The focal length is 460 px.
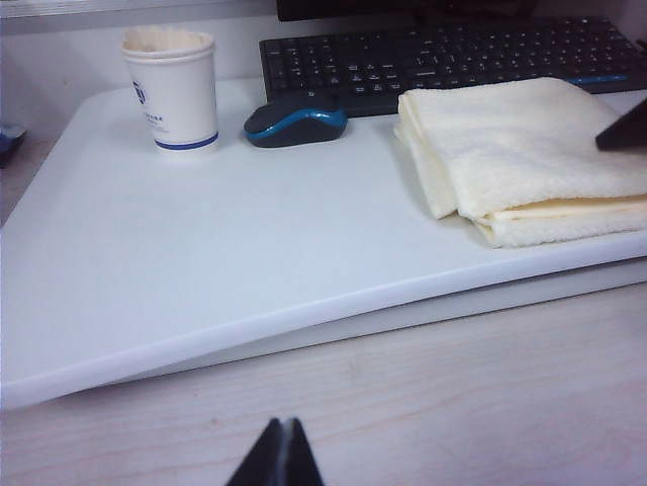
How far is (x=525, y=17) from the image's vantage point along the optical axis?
0.557 metres

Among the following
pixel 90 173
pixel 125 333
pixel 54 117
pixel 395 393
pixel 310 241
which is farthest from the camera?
pixel 54 117

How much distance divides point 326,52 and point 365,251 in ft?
1.046

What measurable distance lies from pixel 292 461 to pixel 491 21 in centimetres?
59.2

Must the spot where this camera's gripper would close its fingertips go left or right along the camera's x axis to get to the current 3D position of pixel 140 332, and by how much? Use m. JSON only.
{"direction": "left", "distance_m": 0.088}

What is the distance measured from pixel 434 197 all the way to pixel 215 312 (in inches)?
6.29

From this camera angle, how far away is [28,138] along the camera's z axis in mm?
572

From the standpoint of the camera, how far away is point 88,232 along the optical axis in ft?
1.003

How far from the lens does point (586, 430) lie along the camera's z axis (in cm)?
23.8

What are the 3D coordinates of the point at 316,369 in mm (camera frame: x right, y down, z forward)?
(-9, 74, 272)

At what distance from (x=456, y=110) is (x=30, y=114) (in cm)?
52.2

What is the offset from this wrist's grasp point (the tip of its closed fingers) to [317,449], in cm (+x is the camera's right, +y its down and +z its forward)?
(0.2, 6.5, 13.7)

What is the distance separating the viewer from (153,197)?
0.343m

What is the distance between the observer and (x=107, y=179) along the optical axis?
36.7 cm

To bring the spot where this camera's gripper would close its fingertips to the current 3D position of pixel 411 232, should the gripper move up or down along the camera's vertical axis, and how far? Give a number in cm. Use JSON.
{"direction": "up", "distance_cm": 4.6}

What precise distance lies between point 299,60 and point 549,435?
0.426 metres

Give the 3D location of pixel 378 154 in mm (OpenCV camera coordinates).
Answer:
(40, -77, 395)

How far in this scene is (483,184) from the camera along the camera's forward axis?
0.940 feet

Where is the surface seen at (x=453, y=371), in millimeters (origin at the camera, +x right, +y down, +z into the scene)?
(71, 74, 269)

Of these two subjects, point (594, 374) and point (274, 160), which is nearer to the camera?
point (594, 374)

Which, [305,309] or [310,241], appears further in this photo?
[310,241]

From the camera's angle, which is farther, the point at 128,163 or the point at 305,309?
the point at 128,163

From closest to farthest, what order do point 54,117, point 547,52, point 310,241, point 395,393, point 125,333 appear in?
1. point 125,333
2. point 395,393
3. point 310,241
4. point 547,52
5. point 54,117

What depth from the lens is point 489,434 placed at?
237 mm

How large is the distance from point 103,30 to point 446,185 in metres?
0.469

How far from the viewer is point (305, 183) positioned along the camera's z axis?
35.5 centimetres

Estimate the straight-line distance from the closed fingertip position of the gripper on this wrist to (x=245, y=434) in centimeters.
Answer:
16.0
